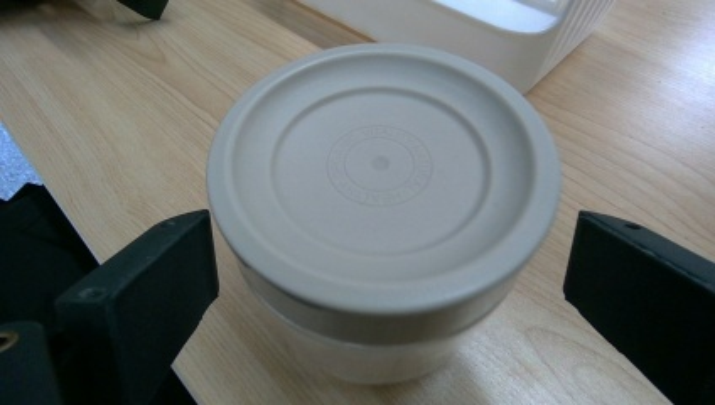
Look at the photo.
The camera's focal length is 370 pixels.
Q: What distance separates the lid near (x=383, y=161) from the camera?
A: Its depth is about 90 mm.
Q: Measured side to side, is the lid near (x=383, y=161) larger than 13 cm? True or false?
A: False
